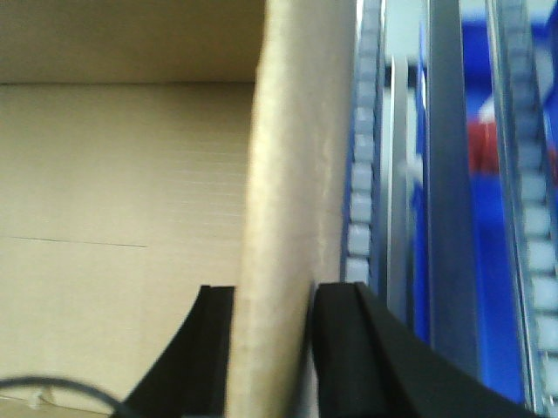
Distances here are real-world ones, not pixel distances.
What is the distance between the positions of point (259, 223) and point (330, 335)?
3.3cm

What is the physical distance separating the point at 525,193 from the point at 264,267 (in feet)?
1.370

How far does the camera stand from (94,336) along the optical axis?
1.063 ft

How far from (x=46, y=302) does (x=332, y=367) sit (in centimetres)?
32.1

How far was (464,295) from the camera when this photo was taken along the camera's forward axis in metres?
0.339

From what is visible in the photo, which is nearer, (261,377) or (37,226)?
(261,377)

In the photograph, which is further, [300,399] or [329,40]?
[329,40]

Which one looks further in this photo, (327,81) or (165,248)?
(165,248)

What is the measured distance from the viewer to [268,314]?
3.03 inches

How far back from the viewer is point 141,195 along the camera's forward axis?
1.099 ft

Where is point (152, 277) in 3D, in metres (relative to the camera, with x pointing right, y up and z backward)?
(-0.094, -0.062, -0.322)

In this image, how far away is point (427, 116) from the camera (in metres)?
0.435

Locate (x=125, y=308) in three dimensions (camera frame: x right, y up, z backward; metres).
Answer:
(-0.113, -0.085, -0.322)

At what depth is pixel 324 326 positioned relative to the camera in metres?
0.096

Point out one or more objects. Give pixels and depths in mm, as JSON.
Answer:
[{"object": "roller track", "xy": [362, 174], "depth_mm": 438}]

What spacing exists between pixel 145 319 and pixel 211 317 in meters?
0.246

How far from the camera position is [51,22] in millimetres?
249

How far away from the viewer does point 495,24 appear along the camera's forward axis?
19.91 inches
